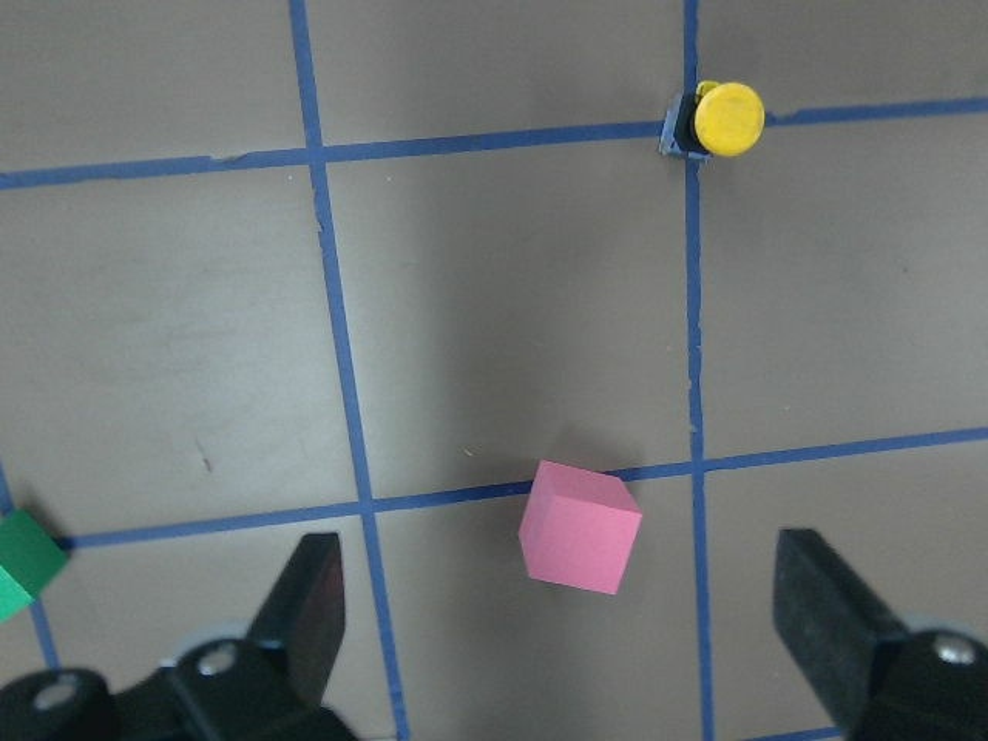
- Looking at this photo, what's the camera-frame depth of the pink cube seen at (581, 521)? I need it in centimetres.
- Depth: 45.5 cm.
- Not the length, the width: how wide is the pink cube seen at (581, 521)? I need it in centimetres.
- I'd put it at 7.7 cm.
